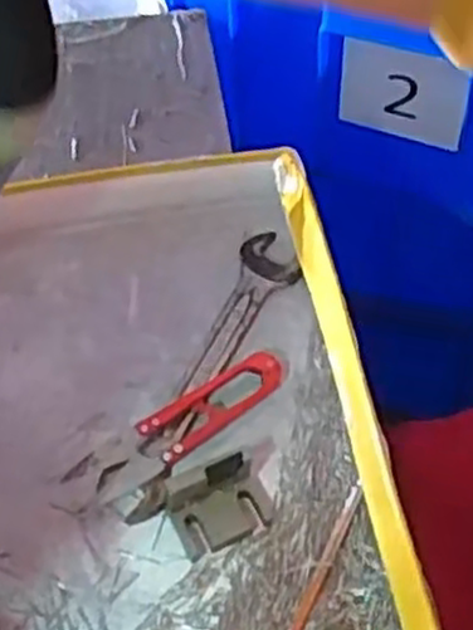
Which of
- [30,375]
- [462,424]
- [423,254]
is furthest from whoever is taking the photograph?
[423,254]

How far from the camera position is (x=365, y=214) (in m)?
0.860

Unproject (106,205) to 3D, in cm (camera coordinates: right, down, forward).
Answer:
(-7.6, -6.4, 52.7)

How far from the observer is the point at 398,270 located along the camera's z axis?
3.103 ft

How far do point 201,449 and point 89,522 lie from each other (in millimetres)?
62

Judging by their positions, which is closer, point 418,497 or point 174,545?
point 174,545

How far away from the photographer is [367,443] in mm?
416

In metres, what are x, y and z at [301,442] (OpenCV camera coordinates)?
(0.032, 0.062, 0.461)

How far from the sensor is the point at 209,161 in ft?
1.686

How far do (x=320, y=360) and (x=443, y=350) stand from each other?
0.607m

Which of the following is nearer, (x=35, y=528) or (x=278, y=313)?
(x=35, y=528)

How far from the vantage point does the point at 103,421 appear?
0.463 metres

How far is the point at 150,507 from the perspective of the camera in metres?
0.435

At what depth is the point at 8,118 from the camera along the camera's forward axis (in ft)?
1.039

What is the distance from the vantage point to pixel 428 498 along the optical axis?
1.714ft

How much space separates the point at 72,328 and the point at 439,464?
0.735 feet

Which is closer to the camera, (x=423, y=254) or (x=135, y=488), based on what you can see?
(x=135, y=488)

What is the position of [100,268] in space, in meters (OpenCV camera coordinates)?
(-0.077, -0.027, 0.518)

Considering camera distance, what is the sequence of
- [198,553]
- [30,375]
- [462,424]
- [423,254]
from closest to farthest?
[198,553] → [30,375] → [462,424] → [423,254]

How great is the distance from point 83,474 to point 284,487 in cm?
9.5

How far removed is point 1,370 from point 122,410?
0.229ft

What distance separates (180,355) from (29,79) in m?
0.204

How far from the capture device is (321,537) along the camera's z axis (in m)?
0.432
